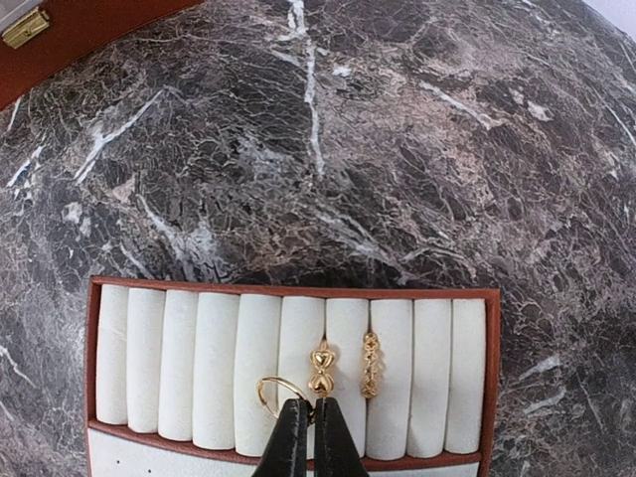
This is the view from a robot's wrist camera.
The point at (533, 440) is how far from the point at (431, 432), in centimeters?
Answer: about 6.2 cm
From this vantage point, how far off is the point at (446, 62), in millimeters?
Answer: about 157 mm
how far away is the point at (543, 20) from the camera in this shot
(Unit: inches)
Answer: about 6.5 in
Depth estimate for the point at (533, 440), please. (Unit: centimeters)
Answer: about 10.8 cm
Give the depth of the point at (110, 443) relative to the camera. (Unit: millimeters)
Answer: about 101 mm
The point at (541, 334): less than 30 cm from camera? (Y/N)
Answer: Y
